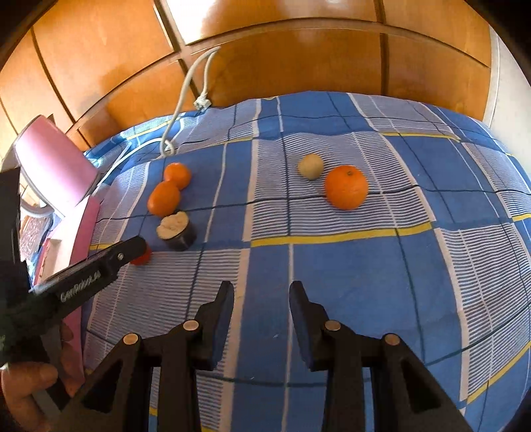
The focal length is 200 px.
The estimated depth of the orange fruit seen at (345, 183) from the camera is 151 millimetres.
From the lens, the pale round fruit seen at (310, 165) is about 189 millimetres away.
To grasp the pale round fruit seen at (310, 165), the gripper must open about 24 millimetres.
